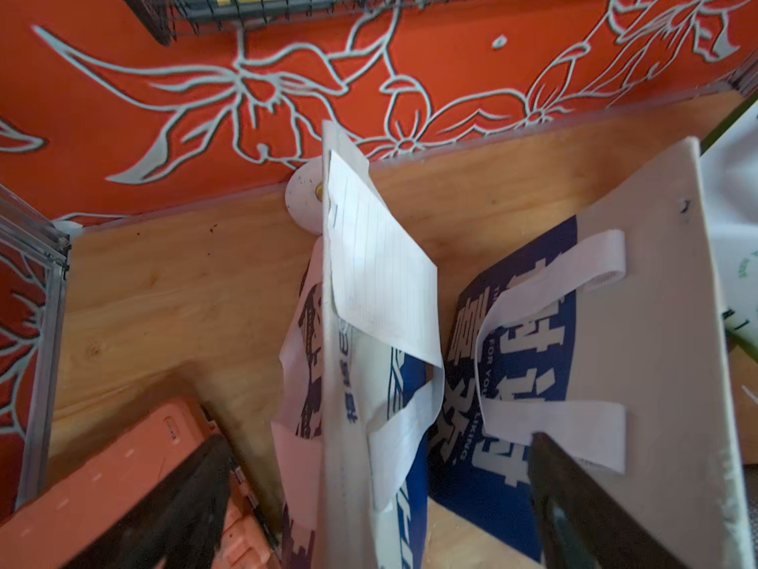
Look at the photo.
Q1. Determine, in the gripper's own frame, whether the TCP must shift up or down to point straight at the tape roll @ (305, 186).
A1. Down

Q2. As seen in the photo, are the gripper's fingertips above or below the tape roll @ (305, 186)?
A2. Below

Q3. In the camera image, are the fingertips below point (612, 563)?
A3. No

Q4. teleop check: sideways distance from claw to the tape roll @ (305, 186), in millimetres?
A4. Left by 102mm

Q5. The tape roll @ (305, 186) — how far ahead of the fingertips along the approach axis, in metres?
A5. ~0.396m

